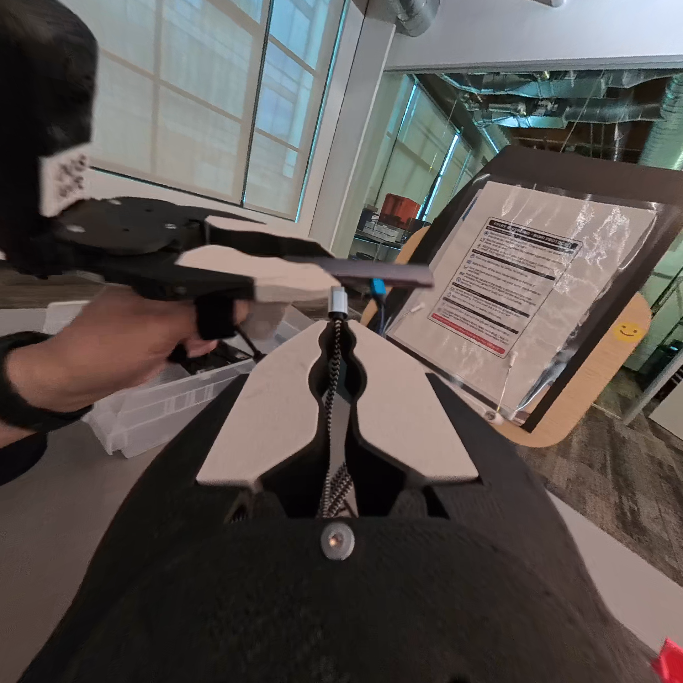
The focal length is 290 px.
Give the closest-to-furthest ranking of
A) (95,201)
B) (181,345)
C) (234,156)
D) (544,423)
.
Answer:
(95,201)
(181,345)
(544,423)
(234,156)

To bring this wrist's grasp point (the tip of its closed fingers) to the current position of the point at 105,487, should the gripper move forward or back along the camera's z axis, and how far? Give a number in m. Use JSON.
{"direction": "forward", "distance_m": 0.143}

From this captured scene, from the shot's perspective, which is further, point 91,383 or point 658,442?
point 658,442

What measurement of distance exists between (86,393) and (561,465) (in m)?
2.501

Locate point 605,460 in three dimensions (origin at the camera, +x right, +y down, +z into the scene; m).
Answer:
(1.985, 0.891, 2.153)

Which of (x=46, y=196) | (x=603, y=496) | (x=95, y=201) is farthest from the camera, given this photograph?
(x=603, y=496)

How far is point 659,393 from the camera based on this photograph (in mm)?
3877

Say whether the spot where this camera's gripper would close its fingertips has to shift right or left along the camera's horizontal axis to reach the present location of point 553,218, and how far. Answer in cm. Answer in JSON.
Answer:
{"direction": "right", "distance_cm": 29.1}

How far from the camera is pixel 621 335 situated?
0.339 metres

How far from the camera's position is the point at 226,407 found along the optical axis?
83 mm

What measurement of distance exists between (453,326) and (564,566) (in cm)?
41.6

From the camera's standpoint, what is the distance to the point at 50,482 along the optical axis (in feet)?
0.910

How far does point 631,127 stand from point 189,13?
4.721 metres

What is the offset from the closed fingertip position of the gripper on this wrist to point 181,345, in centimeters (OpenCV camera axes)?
(-12.0, 1.1, 7.1)

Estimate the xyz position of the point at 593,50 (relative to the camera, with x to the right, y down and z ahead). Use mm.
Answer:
(1667, -1926, 1896)

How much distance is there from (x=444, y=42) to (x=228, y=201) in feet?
7.772

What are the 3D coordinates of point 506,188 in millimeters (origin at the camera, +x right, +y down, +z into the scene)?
(249, -230, 431)

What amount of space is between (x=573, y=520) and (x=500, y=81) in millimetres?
4014

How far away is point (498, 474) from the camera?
0.213 ft

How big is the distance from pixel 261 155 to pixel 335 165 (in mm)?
829

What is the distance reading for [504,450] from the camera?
7.0 centimetres

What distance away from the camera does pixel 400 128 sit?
3950mm

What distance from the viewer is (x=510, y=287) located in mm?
407

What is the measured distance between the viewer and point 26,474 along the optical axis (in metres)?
0.276

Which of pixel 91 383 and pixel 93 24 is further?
pixel 93 24

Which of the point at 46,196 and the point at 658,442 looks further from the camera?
the point at 658,442

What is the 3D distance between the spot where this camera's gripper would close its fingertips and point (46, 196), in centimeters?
15.1
